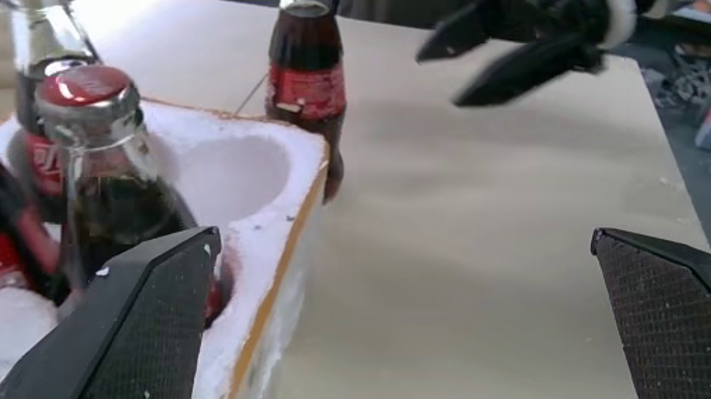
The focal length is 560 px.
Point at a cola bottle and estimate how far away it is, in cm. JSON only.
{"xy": [306, 87], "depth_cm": 34.4}
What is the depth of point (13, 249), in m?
0.210
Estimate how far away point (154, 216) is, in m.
0.185
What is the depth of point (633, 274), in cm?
8.9
